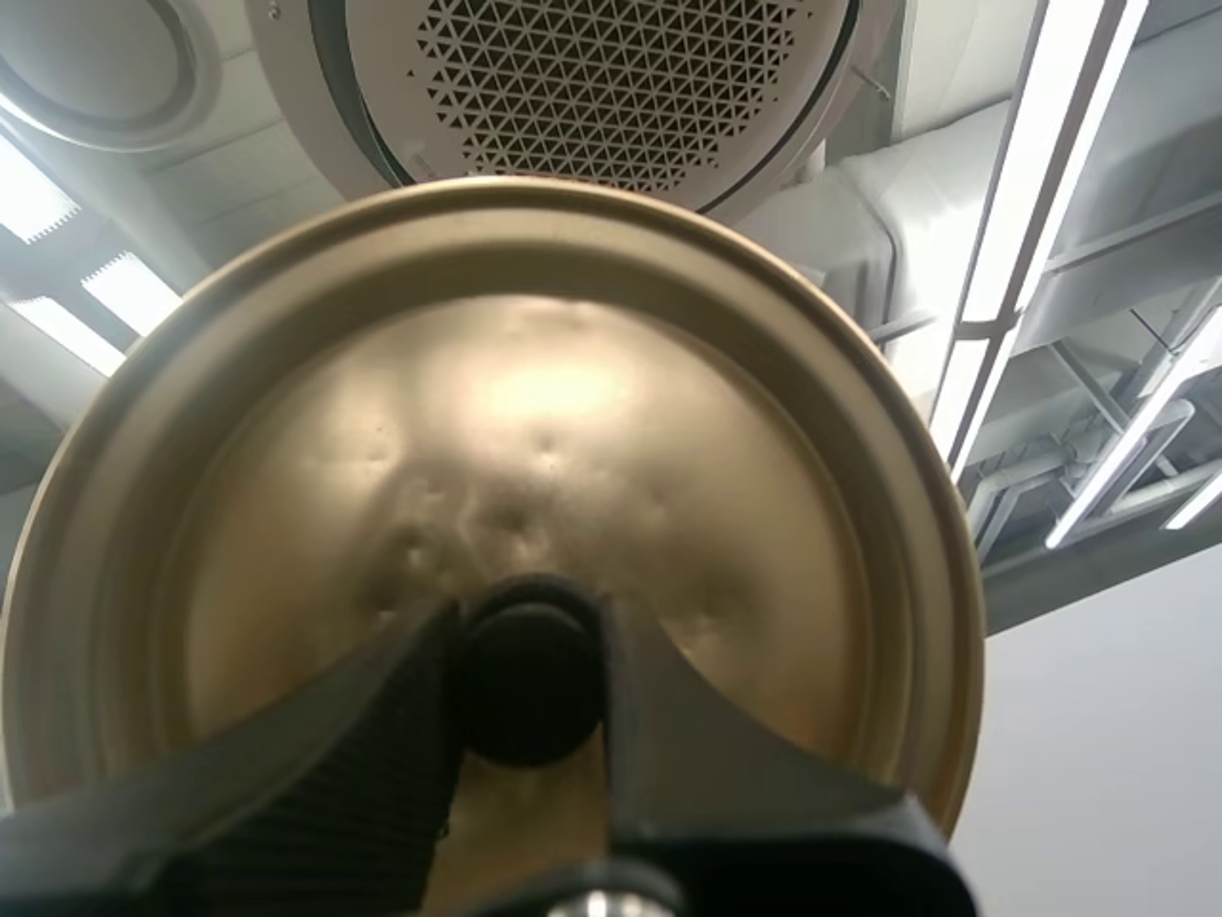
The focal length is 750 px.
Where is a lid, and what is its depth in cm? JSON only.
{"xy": [461, 386], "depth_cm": 14.8}
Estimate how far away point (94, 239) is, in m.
1.12
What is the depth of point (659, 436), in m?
0.15
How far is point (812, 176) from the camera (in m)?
2.05
